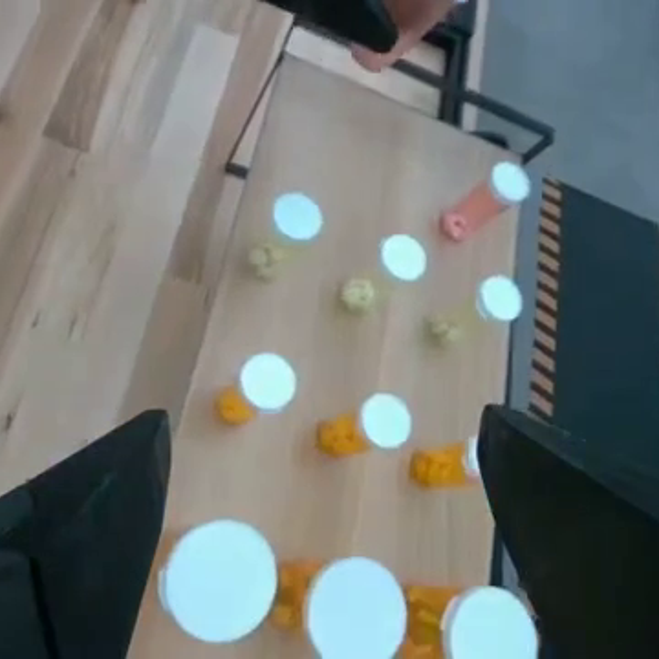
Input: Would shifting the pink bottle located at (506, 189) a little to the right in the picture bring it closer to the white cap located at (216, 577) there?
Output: no
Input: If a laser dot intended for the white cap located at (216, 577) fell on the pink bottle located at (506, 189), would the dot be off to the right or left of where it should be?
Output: right
